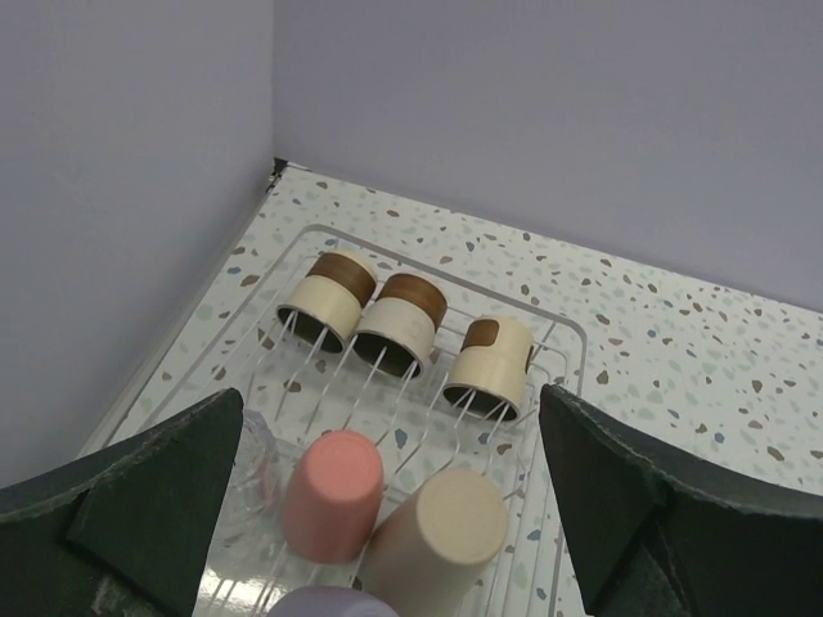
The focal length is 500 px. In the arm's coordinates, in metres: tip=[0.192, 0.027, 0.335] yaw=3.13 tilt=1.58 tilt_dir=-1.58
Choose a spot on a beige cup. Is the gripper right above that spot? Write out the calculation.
Beige cup: pixel (430, 552)
Where the gripper would land: (330, 590)
Offset right in the image ≈ 0.054 m
Offset up in the image ≈ 0.013 m
Image right, in the arm's axes = (cos(yaw), sin(yaw)) = (cos(3.13), sin(3.13)) = (-1.000, 0.012)
Image up, in the arm's axes = (-sin(yaw), cos(yaw)) = (-0.012, -1.000)
Move = offset right × image right + offset up × image up = 0.054 × (-1.000, 0.012) + 0.013 × (-0.012, -1.000) = (-0.054, -0.012) m
Goal = tip + move = (0.192, 0.027) + (-0.054, -0.012) = (0.138, 0.015) m
Distance to move = √((-0.054)² + (-0.012)²) = 0.055 m
Lined up (within 0.02 m)? 0.055 ≥ 0.02, so no
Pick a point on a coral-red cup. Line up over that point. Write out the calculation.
Coral-red cup: pixel (336, 485)
Where the gripper would land: (330, 590)
Offset right in the image ≈ -0.005 m
Offset up in the image ≈ 0.054 m
Image right, in the arm's axes = (cos(yaw), sin(yaw)) = (cos(3.13), sin(3.13)) = (-1.000, 0.012)
Image up, in the arm's axes = (-sin(yaw), cos(yaw)) = (-0.012, -1.000)
Move = offset right × image right + offset up × image up = -0.005 × (-1.000, 0.012) + 0.054 × (-0.012, -1.000) = (0.004, -0.054) m
Goal = tip + move = (0.192, 0.027) + (0.004, -0.054) = (0.196, -0.027) m
Distance to move = √(0.004² + (-0.054)²) = 0.054 m
Already lined up (within 0.02 m)? 0.054 ≥ 0.02, so no
